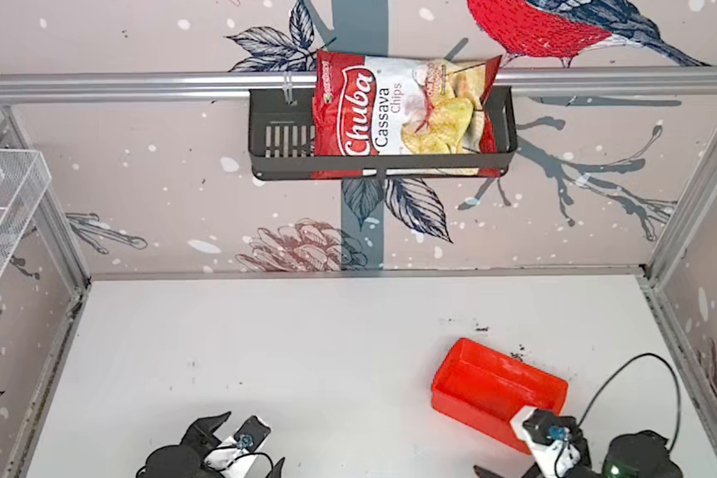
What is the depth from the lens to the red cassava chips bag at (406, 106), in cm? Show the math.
Edges: (405, 156), (407, 57)
Actual span ≈ 13.7 cm
Apparent span = √((407 - 405)² + (156 - 57)²) = 99 px
Focal length ≈ 610 px
Depth = focal length · actual span / apparent span = 610 · 13.7 / 99 = 84.4 cm
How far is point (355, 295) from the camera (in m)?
1.260
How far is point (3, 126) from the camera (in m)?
0.968
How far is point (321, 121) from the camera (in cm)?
90.8
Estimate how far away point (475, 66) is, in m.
0.866
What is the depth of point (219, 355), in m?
1.087
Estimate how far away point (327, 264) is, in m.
1.262
